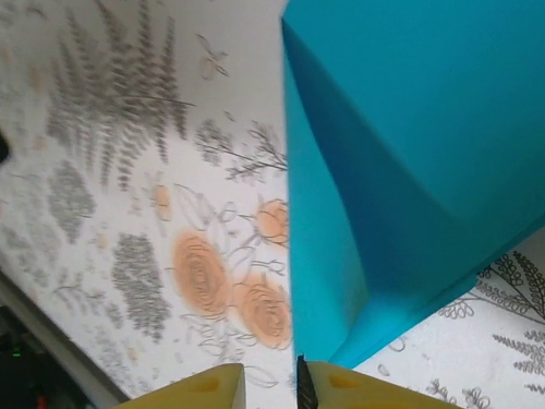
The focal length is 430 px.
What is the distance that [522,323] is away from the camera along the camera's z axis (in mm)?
104

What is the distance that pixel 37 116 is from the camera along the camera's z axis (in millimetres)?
293

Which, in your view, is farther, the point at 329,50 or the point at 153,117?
the point at 153,117

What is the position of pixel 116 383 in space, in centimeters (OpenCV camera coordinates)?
(-10.7, 12.2, 28.5)

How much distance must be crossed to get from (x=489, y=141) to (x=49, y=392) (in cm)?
40.6

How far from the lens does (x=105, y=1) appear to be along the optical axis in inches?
8.22

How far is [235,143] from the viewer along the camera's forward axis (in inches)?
6.42

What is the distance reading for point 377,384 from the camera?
0.249 feet

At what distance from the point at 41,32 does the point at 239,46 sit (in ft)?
0.588

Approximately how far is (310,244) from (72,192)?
19.6cm

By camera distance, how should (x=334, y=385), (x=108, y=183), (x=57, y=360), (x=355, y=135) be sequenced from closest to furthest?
(x=334, y=385) → (x=355, y=135) → (x=108, y=183) → (x=57, y=360)

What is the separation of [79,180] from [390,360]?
217mm

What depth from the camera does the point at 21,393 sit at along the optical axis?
14.51 inches

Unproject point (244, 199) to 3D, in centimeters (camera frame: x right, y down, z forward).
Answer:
(-1.1, -0.2, 16.5)

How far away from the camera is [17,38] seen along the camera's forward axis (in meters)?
0.294

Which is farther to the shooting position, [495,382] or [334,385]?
[495,382]

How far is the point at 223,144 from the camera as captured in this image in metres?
0.168

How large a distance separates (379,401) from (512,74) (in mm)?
76

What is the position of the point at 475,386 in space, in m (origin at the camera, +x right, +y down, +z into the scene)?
(0.056, 0.050, 0.115)

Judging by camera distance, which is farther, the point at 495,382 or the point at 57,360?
the point at 57,360

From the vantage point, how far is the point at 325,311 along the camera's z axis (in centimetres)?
14.2

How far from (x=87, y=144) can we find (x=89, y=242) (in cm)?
6.4

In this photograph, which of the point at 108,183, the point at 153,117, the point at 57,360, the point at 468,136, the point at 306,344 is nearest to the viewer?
the point at 468,136
